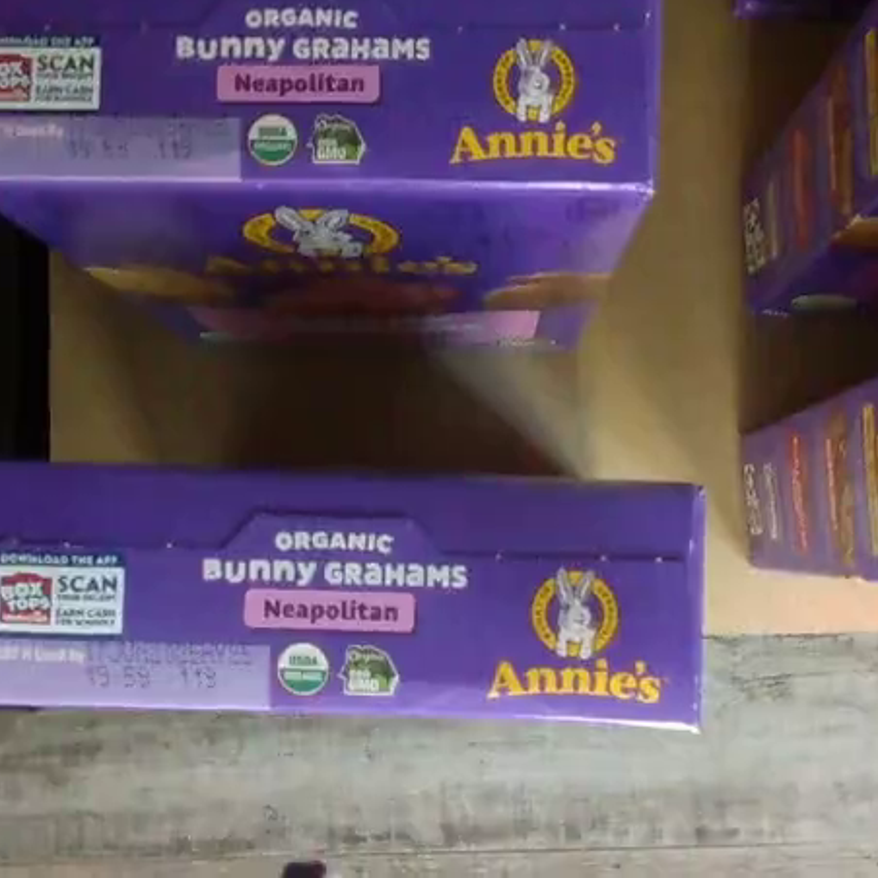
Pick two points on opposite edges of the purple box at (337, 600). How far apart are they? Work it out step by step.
Actual size: about 4.3 cm
Endpoints: (334, 713), (342, 478)
Size in pixels = sqrt((342 - 334)^2 + (713 - 478)^2) = 235 px
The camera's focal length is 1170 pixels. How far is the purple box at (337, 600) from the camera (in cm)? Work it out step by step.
Distance from the camera = focal length * actual size / size in pixels = 1170 * 4.3 / 235 = 21.4 cm
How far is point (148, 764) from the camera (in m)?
0.49
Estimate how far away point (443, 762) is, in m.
0.48
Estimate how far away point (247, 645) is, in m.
0.22
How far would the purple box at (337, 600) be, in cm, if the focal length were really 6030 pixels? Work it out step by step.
Distance from the camera = focal length * actual size / size in pixels = 6030 * 4.3 / 235 = 110.3 cm
